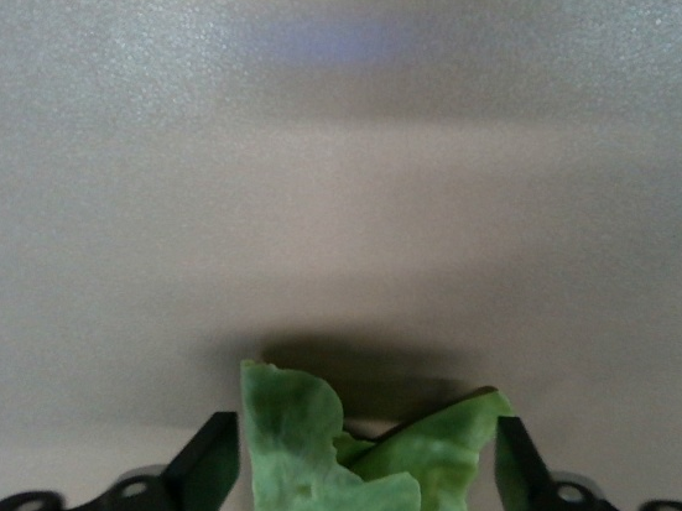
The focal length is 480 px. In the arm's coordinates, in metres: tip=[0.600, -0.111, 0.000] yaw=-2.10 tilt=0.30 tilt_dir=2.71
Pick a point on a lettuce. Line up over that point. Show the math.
Lettuce: at (334, 491)
Where the gripper would land: (367, 442)
Gap right in the image ≈ -0.009 m
Gap up in the image ≈ 0.003 m
Image right, in the arm's axes = (cos(yaw), sin(yaw)) = (cos(-2.10), sin(-2.10)) = (-0.505, -0.863)
Image up, in the arm's axes = (-sin(yaw), cos(yaw)) = (0.863, -0.505)
Move = gap right × image right + gap up × image up = -0.009 × (-0.505, -0.863) + 0.003 × (0.863, -0.505) = (0.007, 0.006) m
New position = tip + move = (0.600, -0.111) + (0.007, 0.006) = (0.607, -0.105) m
Distance to move = √(0.007² + 0.006²) = 0.009 m
Lined up already (within 0.02 m)? 0.009 < 0.02, so yes
